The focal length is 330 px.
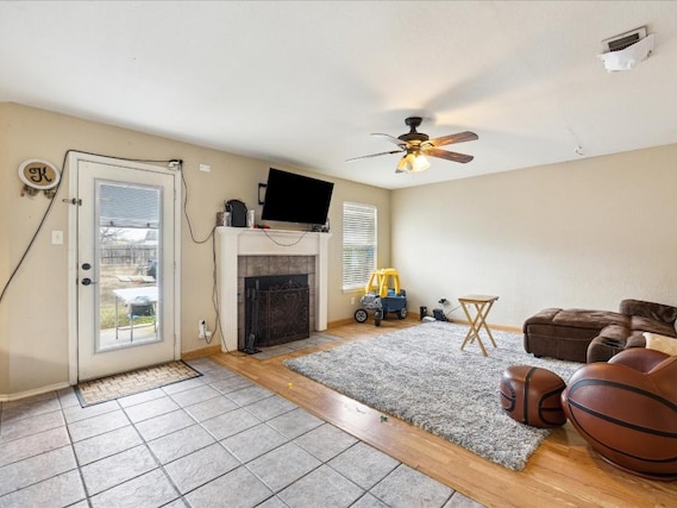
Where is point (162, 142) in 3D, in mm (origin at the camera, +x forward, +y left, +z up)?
(3785, 1957, 1250)

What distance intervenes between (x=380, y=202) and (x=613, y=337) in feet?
14.3

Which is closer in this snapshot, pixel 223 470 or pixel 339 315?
pixel 223 470

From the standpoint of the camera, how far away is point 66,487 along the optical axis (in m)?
1.87

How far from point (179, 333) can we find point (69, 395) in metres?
1.07

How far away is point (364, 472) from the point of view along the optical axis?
1.90m

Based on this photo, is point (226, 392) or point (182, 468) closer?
point (182, 468)

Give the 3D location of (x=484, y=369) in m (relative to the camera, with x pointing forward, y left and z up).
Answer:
(3.41, -1.55, -1.22)

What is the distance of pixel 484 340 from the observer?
14.8 feet

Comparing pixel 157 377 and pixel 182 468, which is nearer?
pixel 182 468

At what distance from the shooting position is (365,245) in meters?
6.31

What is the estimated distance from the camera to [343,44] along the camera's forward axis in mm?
2003

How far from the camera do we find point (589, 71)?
2.23 m

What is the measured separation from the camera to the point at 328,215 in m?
5.51

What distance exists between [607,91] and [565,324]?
7.96 ft

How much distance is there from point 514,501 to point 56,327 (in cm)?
385

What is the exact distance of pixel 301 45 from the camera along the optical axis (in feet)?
6.68

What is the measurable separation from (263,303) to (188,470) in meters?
2.52

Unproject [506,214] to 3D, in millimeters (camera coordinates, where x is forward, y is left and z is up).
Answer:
(5094, -2665, 623)

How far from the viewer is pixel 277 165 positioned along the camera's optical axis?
4851 millimetres

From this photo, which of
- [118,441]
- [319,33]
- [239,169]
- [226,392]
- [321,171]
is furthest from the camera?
[321,171]

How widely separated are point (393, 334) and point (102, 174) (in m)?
4.02

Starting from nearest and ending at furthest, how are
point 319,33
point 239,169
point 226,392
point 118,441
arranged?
point 319,33 < point 118,441 < point 226,392 < point 239,169
